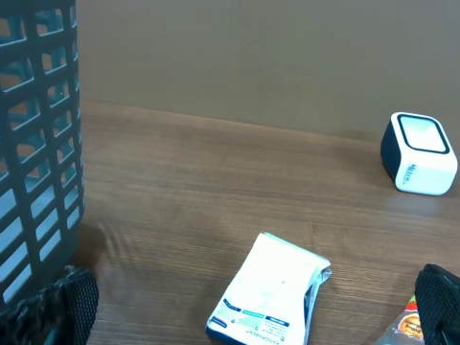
sideways move to the grey basket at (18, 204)	left by 0.15 m
jaws-to-white packet translation	right by 0.00 m, down by 0.14 m and forward by 0.11 m
gripper advance to level with the grey basket	0.09 m
